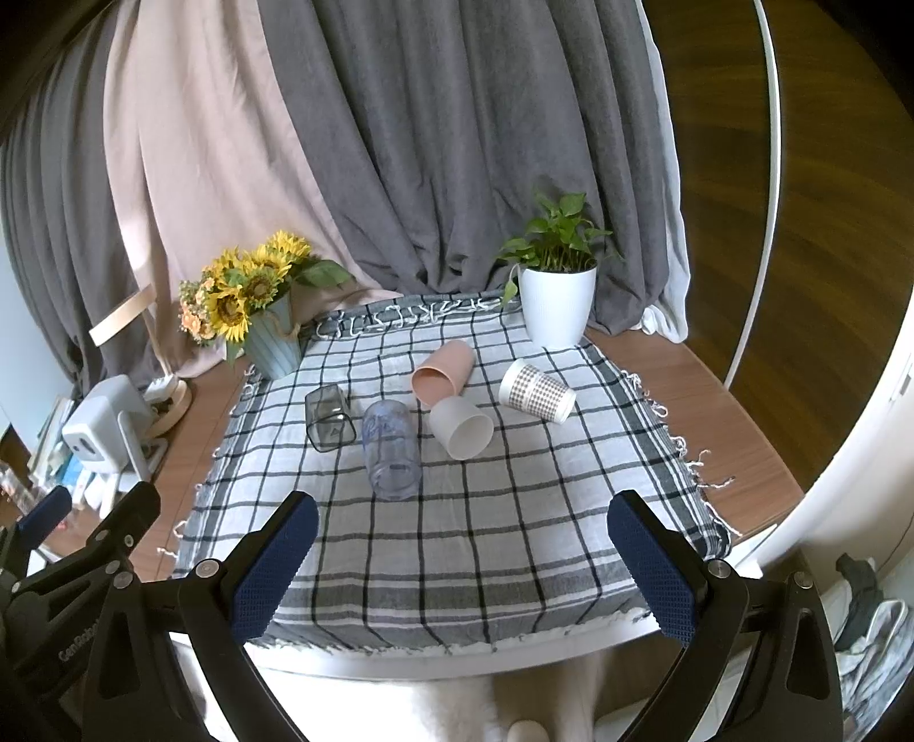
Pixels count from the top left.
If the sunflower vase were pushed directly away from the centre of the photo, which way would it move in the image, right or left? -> left
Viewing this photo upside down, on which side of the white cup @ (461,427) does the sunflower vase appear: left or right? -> right
